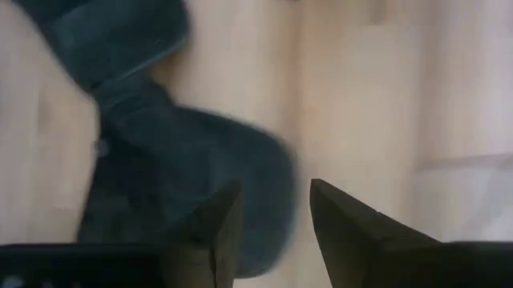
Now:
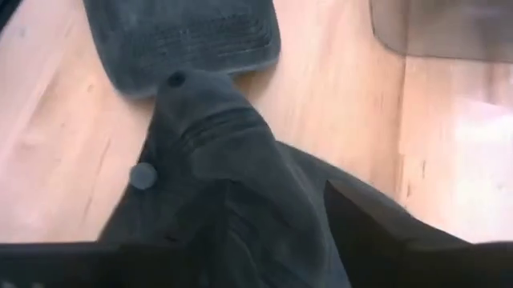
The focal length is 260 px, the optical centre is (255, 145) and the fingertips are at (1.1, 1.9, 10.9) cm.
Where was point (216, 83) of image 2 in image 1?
[132, 87]
